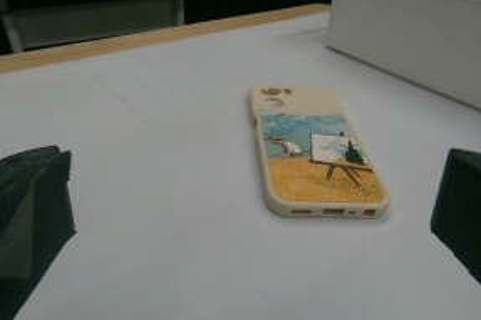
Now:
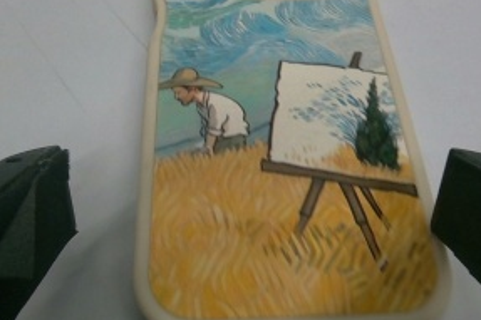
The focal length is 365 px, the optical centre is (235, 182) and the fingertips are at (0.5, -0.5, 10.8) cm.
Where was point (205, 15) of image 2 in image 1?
[277, 119]
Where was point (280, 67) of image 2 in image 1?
[311, 135]
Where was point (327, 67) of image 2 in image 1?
[330, 135]
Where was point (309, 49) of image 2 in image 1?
[321, 130]
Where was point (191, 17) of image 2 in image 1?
[272, 119]
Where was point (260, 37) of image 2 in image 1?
[301, 126]
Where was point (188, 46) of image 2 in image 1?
[272, 128]
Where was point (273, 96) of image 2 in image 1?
[310, 143]
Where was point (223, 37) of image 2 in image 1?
[286, 125]
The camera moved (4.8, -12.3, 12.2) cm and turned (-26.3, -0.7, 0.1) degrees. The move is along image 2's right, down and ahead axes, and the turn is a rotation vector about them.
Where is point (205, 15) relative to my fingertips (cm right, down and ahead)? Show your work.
Same point in image 1: (277, 119)
Lens distortion: small
Corrected for the turn = (277, 119) rotated by (26.3, 0.7, -0.1) degrees = (291, -85)
Shift in y = -85 - 15 = -100 px
Pixels from centre = -85 - 182 = -267 px
Depth = (focal length * move down - pixels from centre * move ahead) / shift = (365 * (-12.3) - (-267) * 12.2) / (-100) = (-4489.5 - (-3257.4)) / (-100) = -1232.1 / (-100) = 12.3 cm
Right of the camera = (x - centre x) * depth / focal length = (205 - 235) * 12.3 / 365 = -1.0 cm
Down from the camera = (y - centre y) * depth / focal length = (15 - 182) * 12.3 / 365 = -5.6 cm
From the fingertips = (right, down, depth) - fingertips = (-1.0, -5.6, 12.3) - (0.5, -0.5, 10.8) = (-1.5, -5.1, 1.5) cm
Between the fingers? no
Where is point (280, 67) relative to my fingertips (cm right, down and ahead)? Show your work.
Same point in image 1: (311, 135)
Lens distortion: small
Corrected for the turn = (311, 135) rotated by (26.3, 0.7, -0.1) degrees = (331, -62)
Shift in y = -62 - 67 = -129 px
Pixels from centre = -62 - 182 = -244 px
Depth = (focal length * move down - pixels from centre * move ahead) / shift = (365 * (-12.3) - (-244) * 12.2) / (-129) = (-4489.5 - (-2976.8)) / (-129) = -1512.7 / (-129) = 11.7 cm
Right of the camera = (x - centre x) * depth / focal length = (280 - 235) * 11.7 / 365 = 1.4 cm
Down from the camera = (y - centre y) * depth / focal length = (67 - 182) * 11.7 / 365 = -3.7 cm
From the fingertips = (right, down, depth) - fingertips = (1.4, -3.7, 11.7) - (0.5, -0.5, 10.8) = (0.9, -3.2, 0.9) cm
Between the fingers? no
